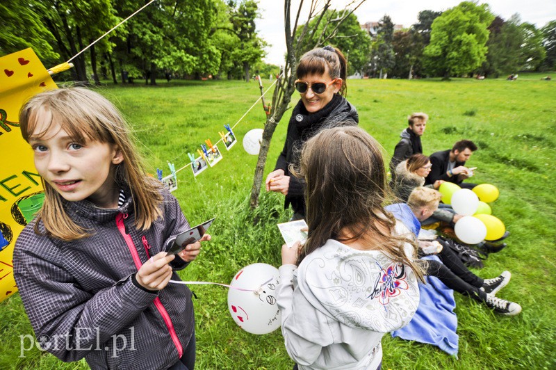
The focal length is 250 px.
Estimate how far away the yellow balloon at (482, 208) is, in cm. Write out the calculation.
Edge pixels: (475, 212), (491, 212)
Actual size ≈ 25.9 cm
Apparent size = 491 - 475 = 16 px
Distance = focal length * actual size / apparent size = 250 * 25.9 / 16 = 404.7 cm
